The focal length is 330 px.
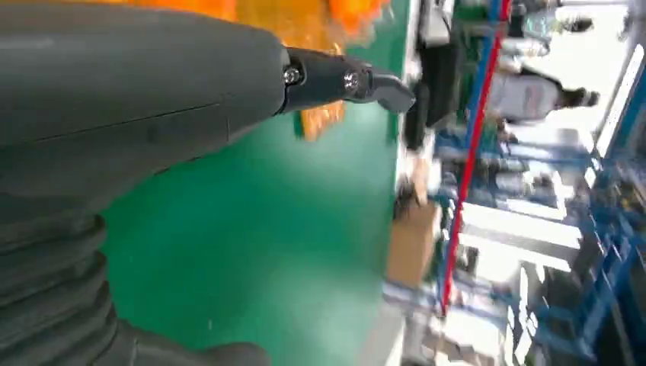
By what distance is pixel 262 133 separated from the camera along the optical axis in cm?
35.8

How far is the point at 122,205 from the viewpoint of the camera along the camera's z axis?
23.6 cm
